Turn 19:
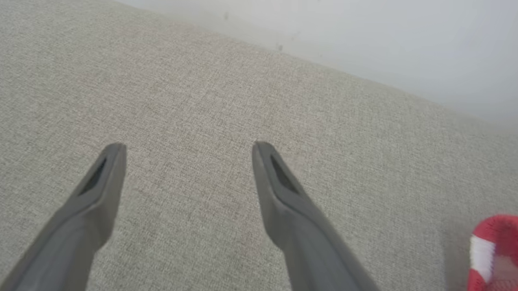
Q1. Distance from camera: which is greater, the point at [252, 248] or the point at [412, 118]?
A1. The point at [412, 118]

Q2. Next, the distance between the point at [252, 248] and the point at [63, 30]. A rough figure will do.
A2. 0.23m

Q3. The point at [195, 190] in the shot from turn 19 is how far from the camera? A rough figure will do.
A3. 0.18m

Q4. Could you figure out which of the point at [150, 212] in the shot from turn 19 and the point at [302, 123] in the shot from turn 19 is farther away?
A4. The point at [302, 123] in the shot from turn 19

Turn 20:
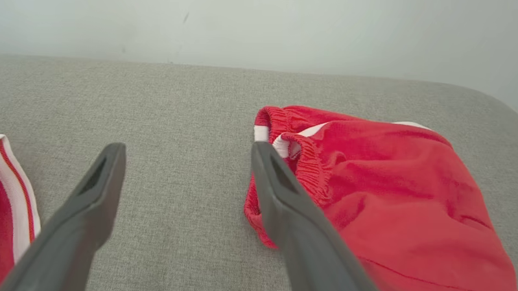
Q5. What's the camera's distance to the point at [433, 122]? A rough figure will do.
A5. 0.37m

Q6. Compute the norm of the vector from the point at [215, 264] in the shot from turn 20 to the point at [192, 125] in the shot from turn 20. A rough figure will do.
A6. 0.13m

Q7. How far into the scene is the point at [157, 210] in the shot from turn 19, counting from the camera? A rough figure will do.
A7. 0.17m

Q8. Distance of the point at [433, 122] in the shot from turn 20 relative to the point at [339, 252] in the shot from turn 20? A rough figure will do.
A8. 0.34m

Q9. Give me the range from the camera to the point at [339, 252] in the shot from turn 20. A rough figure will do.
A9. 0.07m

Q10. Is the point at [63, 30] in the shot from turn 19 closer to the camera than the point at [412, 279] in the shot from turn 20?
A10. No

